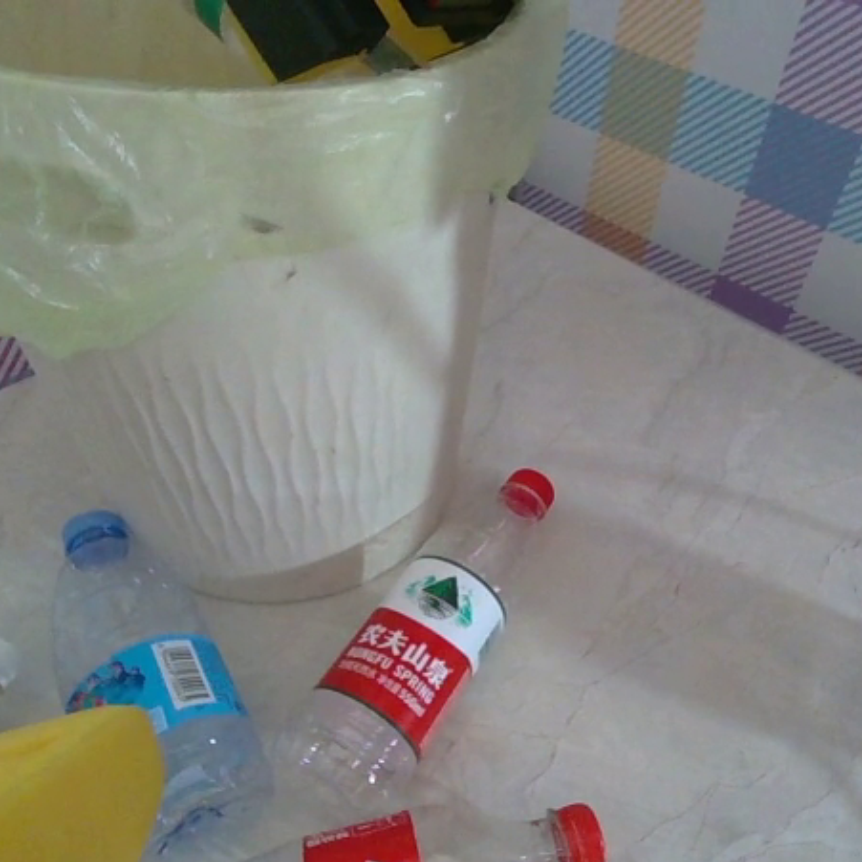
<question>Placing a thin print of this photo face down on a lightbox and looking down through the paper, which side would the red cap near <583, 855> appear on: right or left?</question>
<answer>Left</answer>
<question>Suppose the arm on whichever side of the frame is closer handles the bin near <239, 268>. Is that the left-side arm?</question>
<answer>Yes</answer>
